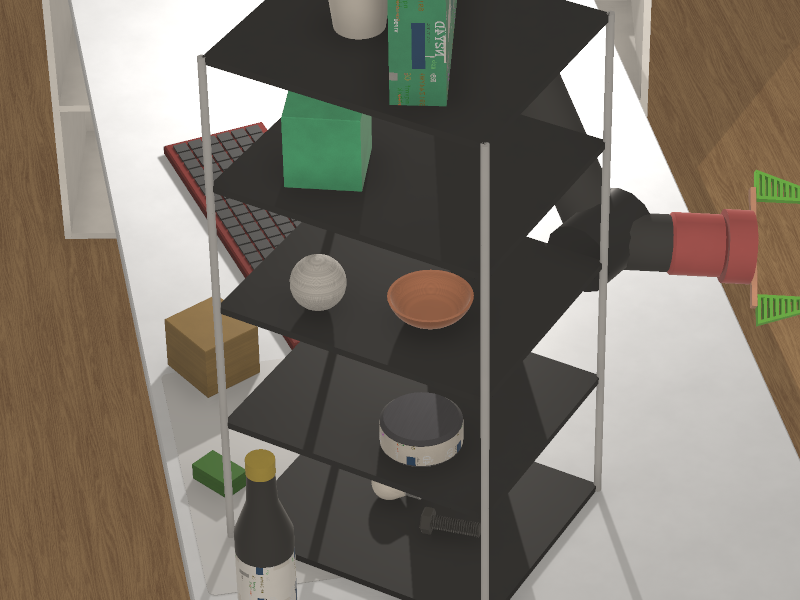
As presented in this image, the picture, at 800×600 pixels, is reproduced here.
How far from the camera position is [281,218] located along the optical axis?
3.869 metres

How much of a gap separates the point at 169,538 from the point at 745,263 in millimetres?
1413

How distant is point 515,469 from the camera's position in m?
3.280

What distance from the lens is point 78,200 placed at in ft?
16.927

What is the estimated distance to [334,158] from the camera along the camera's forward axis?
10.283 ft

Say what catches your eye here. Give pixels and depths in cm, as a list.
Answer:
- ball (318, 282): 321.2 cm
- block (214, 474): 349.2 cm

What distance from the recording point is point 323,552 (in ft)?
11.181

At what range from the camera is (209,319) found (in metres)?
3.633

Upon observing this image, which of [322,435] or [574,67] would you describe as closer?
[322,435]

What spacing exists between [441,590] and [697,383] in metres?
0.451

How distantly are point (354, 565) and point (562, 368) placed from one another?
299 mm

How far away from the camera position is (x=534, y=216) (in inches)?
122.77

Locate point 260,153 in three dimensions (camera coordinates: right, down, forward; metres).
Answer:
(-0.138, -0.144, 3.210)

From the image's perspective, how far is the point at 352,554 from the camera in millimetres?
3405

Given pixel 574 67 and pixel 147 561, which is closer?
pixel 574 67

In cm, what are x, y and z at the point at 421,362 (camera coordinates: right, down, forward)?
(2.1, 6.1, 318.1)

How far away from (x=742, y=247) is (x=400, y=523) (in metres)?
0.467

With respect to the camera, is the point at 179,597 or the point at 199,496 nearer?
the point at 199,496
